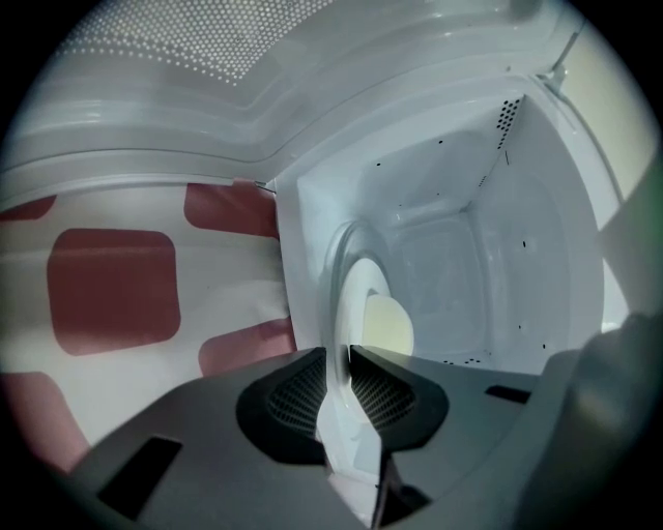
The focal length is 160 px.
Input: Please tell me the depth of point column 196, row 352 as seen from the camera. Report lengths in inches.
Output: 2.9 inches
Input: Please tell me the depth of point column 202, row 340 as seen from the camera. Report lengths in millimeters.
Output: 79 millimeters
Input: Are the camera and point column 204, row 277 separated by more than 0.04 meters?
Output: yes
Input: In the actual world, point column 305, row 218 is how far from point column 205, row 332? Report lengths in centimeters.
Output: 10.6 centimeters
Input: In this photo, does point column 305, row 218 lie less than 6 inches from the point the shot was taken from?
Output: yes
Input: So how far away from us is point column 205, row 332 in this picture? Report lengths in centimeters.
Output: 8.2 centimeters
